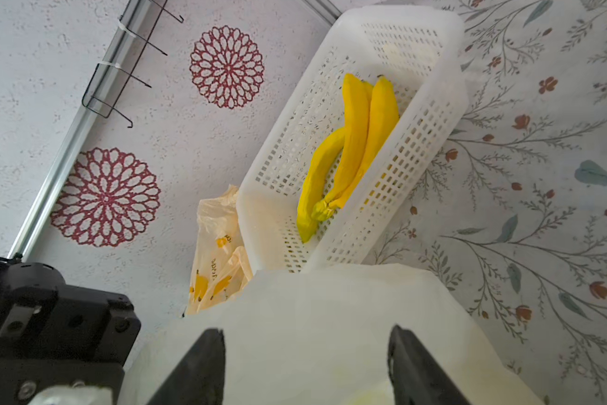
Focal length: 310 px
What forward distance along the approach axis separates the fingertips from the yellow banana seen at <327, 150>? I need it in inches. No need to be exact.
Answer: 16in.
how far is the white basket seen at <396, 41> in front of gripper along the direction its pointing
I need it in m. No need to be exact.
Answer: 0.38m.
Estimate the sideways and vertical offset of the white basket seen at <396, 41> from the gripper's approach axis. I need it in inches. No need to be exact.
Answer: 4in to the right / 2in up.
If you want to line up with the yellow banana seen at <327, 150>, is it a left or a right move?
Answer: Right.
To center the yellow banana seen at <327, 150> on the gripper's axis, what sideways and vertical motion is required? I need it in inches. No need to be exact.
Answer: 1in to the right / 4in down.
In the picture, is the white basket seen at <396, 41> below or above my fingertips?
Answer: Above.
